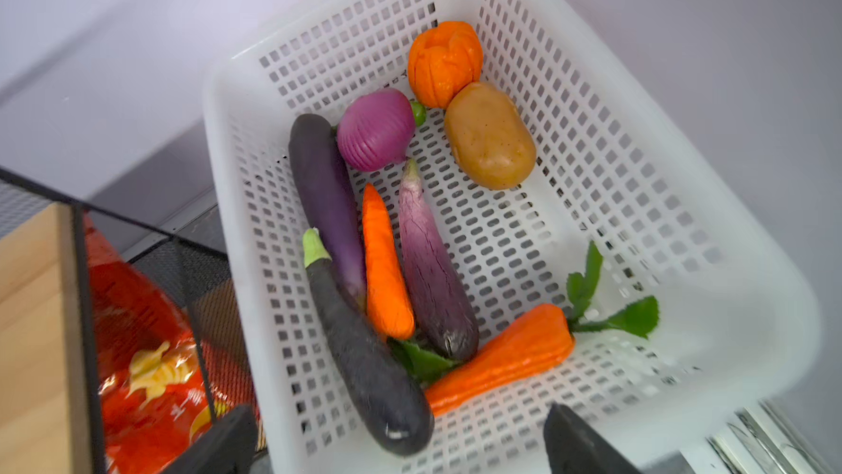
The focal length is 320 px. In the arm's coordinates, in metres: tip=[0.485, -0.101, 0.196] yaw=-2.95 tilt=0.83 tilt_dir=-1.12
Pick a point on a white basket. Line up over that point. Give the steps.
White basket: at (629, 188)
Spot straight below the gripper: (449, 383)
Offset right in the picture ≈ 0.122 m
Offset up in the picture ≈ 0.111 m
Picture right, in the arm's axes = (cos(yaw), sin(yaw)) = (cos(-2.95), sin(-2.95)) = (-0.982, -0.190)
Picture up, in the arm's axes = (-sin(yaw), cos(yaw)) = (0.190, -0.982)
Move = offset right * picture right + offset up * picture up = 0.122 * (-0.982, -0.190) + 0.111 * (0.190, -0.982) = (-0.099, -0.132) m
Goal = tip + move = (0.485, -0.101) + (-0.099, -0.132) = (0.386, -0.233) m
Length of the move = sqrt((-0.099)^2 + (-0.132)^2) = 0.165 m
Lined up to begin with (within 0.02 m)? 0.165 >= 0.02, so no
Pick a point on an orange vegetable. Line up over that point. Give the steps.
Orange vegetable: at (445, 63)
Spot straight below the gripper: (449, 383)
Offset right in the picture ≈ 0.013 m
Offset up in the picture ≈ 0.236 m
Picture right, in the arm's axes = (cos(yaw), sin(yaw)) = (cos(-2.95), sin(-2.95)) = (-0.982, -0.190)
Picture up, in the arm's axes = (-sin(yaw), cos(yaw)) = (0.190, -0.982)
Move = offset right * picture right + offset up * picture up = 0.013 * (-0.982, -0.190) + 0.236 * (0.190, -0.982) = (0.032, -0.234) m
Goal = tip + move = (0.485, -0.101) + (0.032, -0.234) = (0.517, -0.335) m
Length of the move = sqrt(0.032^2 + (-0.234)^2) = 0.236 m
Lined up to begin with (within 0.02 m)? 0.236 >= 0.02, so no
